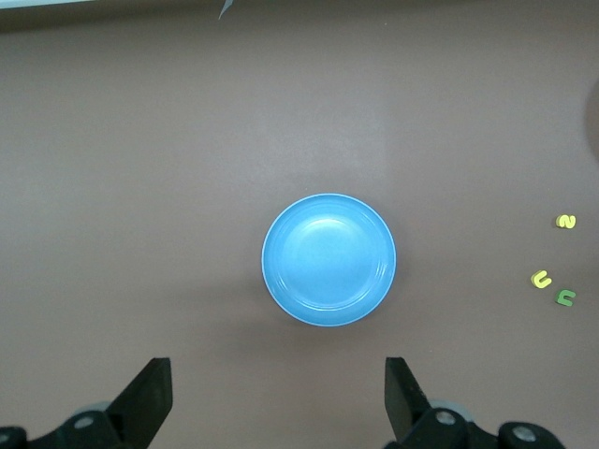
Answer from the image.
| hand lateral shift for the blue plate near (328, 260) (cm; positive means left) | -5.0 |
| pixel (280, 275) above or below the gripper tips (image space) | above |
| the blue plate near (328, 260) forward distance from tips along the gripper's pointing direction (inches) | 15.2 |
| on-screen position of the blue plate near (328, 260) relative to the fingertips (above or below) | above |
